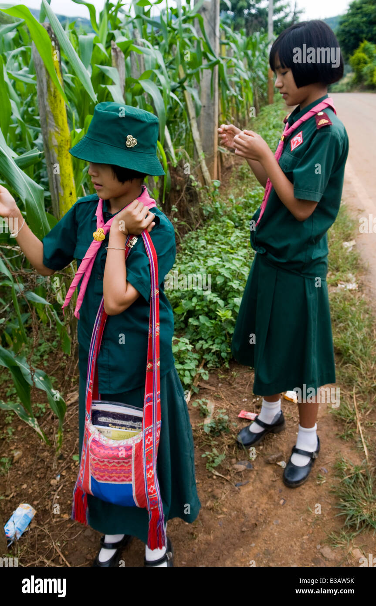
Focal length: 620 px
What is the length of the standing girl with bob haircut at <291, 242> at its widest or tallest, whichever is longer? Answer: It's 4.6 ft long.
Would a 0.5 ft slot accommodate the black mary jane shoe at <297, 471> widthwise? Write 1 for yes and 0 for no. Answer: 1
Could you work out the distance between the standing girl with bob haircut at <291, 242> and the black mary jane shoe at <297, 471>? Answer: It's about 2.7 ft.
